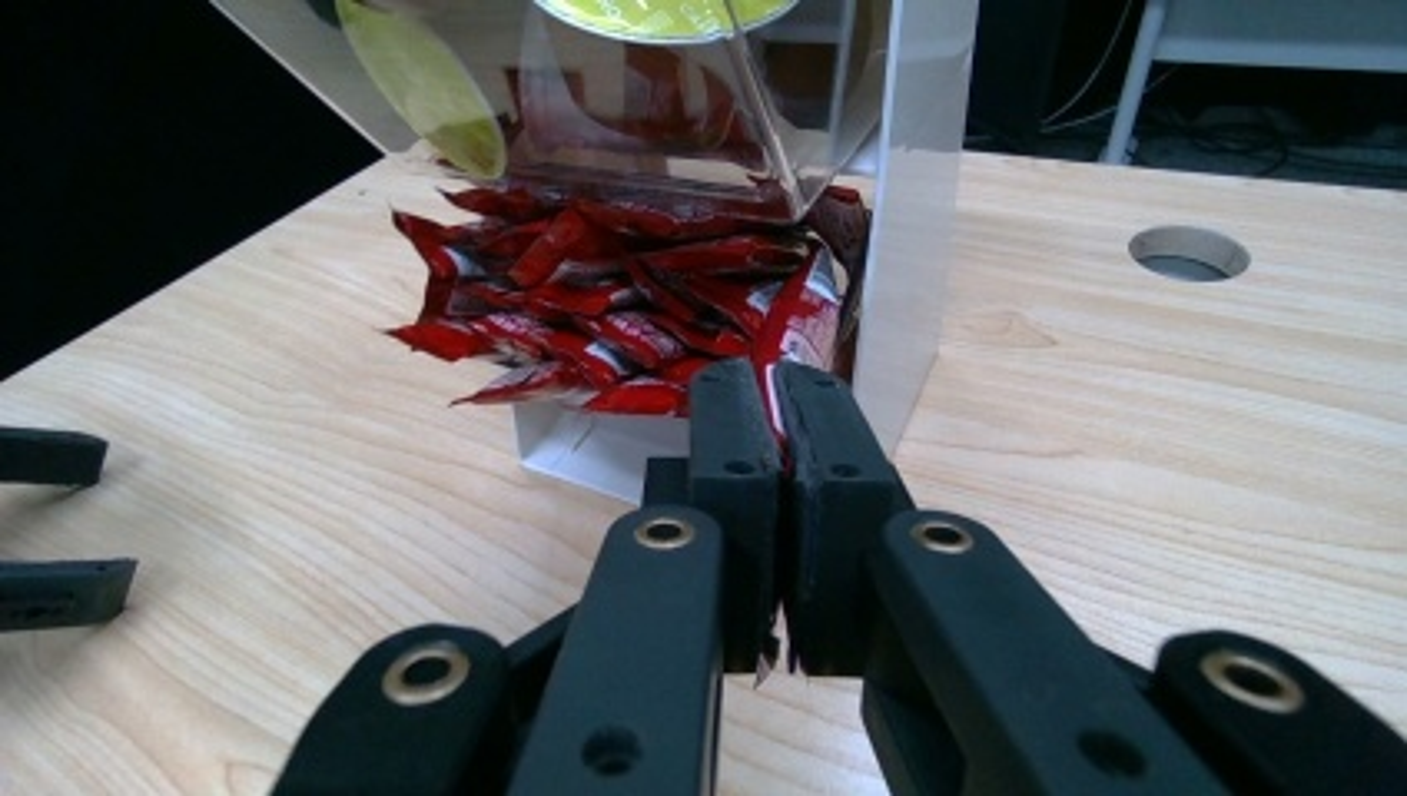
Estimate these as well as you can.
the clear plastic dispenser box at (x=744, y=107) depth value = 128 mm
